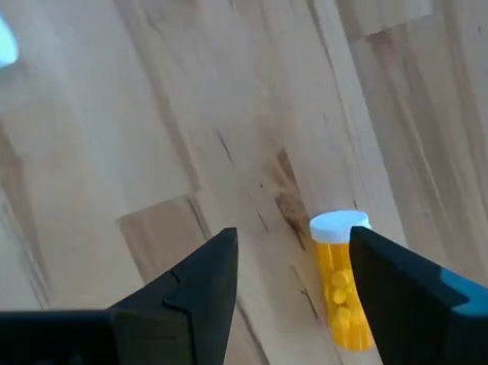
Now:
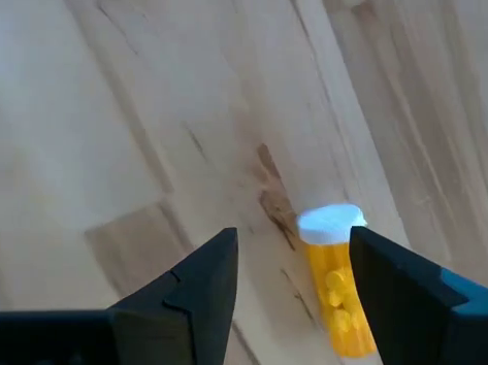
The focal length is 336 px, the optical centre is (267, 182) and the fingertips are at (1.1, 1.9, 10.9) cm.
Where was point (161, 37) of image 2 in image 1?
[201, 51]
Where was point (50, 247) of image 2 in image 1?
[87, 231]
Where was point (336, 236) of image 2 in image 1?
[344, 237]
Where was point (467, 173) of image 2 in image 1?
[466, 189]
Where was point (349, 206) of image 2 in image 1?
[357, 212]
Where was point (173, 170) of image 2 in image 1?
[202, 169]
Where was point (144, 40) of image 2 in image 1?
[187, 53]
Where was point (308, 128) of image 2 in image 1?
[324, 139]
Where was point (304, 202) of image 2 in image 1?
[317, 206]
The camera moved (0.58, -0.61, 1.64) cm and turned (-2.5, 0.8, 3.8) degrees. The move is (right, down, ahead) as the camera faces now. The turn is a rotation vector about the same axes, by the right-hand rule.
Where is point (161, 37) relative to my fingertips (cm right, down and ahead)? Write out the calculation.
Match in image 1: (201, 51)
Lens distortion: small
Without the rotation = (201, 51) rotated by (2.5, -0.8, -3.8) degrees = (186, 38)
Shift in x = 186 - 161 = 25 px
Pixels from centre = 186 - 267 = -81 px
Depth = (focal length × move right - pixels from centre × move ahead) / shift = (336 × 0.58 - (-81) × 1.64) / 25 = (194.88 - (-132.84)) / 25 = 327.72 / 25 = 13.1 cm
Right of the camera = (x - centre x) × depth / focal length = (161 - 267) × 13.1 / 336 = -4.1 cm
Down from the camera = (y - centre y) × depth / focal length = (37 - 182) × 13.1 / 336 = -5.7 cm
Offset = (right, down, depth) - fingertips = (-4.1, -5.7, 13.1) - (1.1, 1.9, 10.9) = (-5.2, -7.6, 2.2) cm
Between the fingers? no
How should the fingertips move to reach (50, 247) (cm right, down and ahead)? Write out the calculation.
Match in image 1: (87, 231)
Lens distortion: small
Without the rotation = (87, 231) rotated by (2.5, -0.8, -3.8) degrees = (85, 228)
Shift in x = 85 - 50 = 35 px
Pixels from centre = 85 - 267 = -182 px
Depth = (focal length × move right - pixels from centre × move ahead) / shift = (336 × 0.58 - (-182) × 1.64) / 35 = (194.88 - (-298.48)) / 35 = 493.36 / 35 = 14.1 cm
Right of the camera ≈ -9.3 cm
Down from the camera ≈ 2.8 cm
Offset = (right, down, depth) - fingertips = (-9.3, 2.8, 14.1) - (1.1, 1.9, 10.9) = (-10.4, 0.9, 3.2) cm
Between the fingers? no
